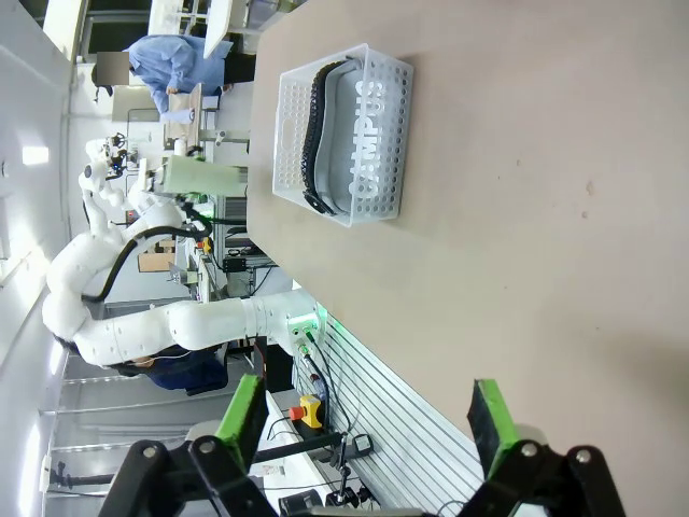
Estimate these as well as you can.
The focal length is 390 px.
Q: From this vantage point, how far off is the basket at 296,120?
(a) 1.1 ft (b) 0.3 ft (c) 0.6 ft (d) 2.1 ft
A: d
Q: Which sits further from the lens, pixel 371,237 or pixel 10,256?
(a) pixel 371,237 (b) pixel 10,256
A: b
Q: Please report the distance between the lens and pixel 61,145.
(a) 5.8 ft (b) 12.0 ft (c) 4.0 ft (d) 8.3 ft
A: b
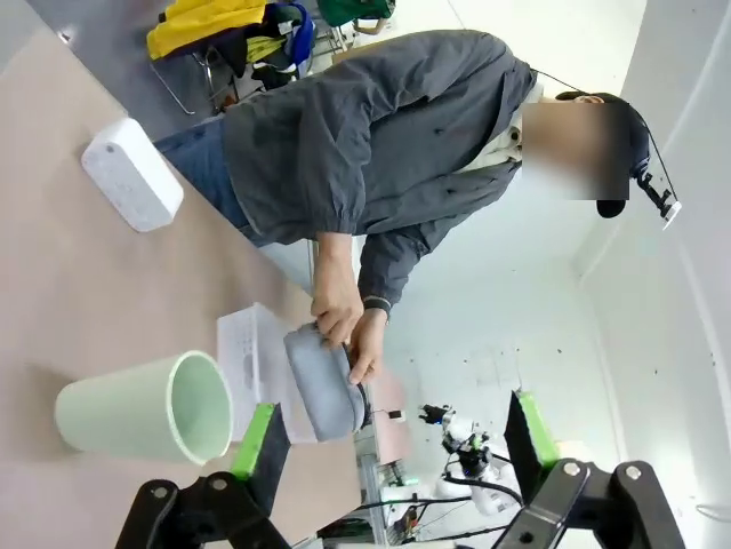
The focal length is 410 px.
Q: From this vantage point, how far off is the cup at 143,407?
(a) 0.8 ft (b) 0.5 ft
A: a
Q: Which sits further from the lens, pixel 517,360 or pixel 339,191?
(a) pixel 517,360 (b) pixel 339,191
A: a
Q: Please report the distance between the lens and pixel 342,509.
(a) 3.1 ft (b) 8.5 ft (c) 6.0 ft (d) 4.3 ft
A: a
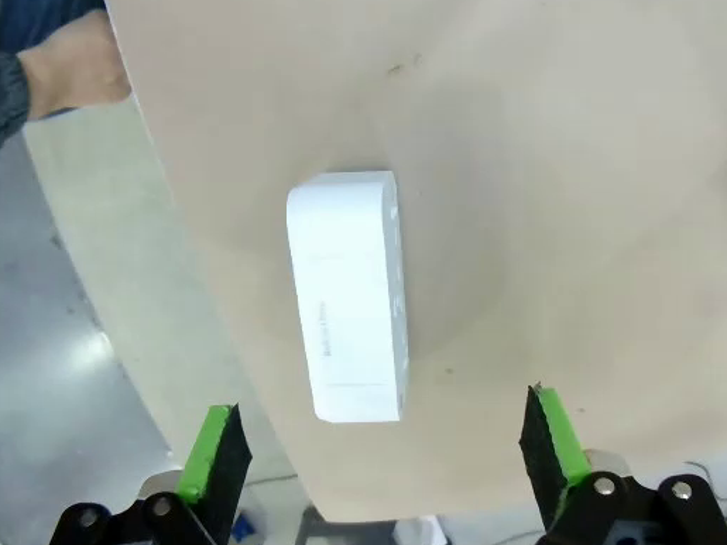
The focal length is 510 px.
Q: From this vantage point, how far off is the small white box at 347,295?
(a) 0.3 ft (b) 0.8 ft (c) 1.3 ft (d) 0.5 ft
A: b
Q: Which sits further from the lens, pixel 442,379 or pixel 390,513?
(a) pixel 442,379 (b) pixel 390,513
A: b
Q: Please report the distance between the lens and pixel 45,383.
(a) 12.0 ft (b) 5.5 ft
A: b
